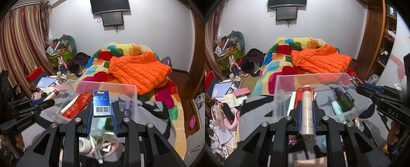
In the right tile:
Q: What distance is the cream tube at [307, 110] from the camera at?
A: 9.7 cm
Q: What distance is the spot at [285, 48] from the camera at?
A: 71.2 cm
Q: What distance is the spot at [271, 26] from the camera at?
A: 115.4 cm
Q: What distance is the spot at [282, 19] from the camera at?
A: 106.2 cm
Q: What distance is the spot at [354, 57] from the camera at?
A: 215.9 cm
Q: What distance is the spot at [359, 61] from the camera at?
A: 200.1 cm
